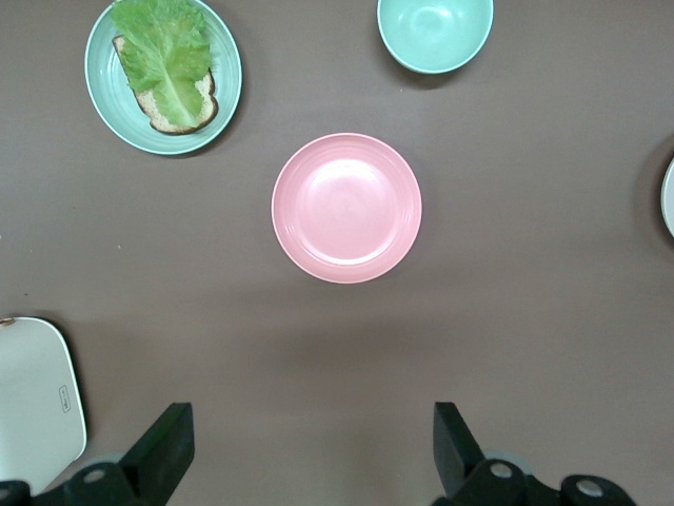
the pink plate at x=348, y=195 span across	0.198 m
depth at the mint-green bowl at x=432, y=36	0.518 m
